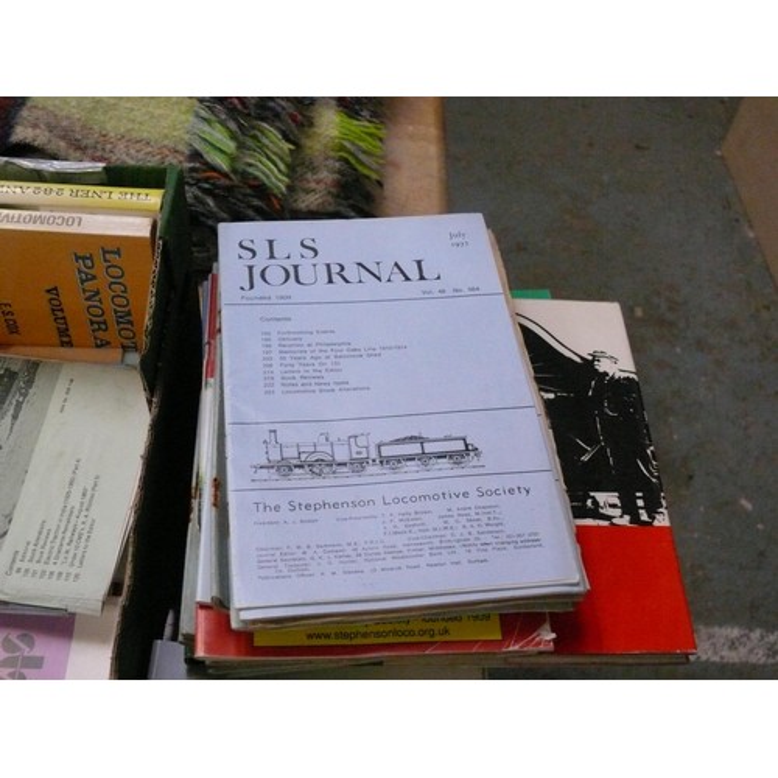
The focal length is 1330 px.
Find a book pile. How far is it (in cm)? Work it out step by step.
Pixel: (419, 462)
Endpoints: (204, 332), (690, 626)
Apparent size = √((690 - 204)² + (626 - 332)²) = 568 px
Real size ≈ 32.4 cm
Depth = focal length · real size / apparent size = 1330 · 32.4 / 568 = 75.9 cm
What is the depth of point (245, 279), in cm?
80.8
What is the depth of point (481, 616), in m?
0.733
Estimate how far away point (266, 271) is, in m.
0.814
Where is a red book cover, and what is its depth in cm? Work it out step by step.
Pixel: (607, 486)
Endpoints: (570, 302), (641, 657)
Apparent size = √((641 - 570)² + (657 - 302)²) = 362 px
Real size ≈ 22.5 cm
Depth = focal length · real size / apparent size = 1330 · 22.5 / 362 = 82.7 cm
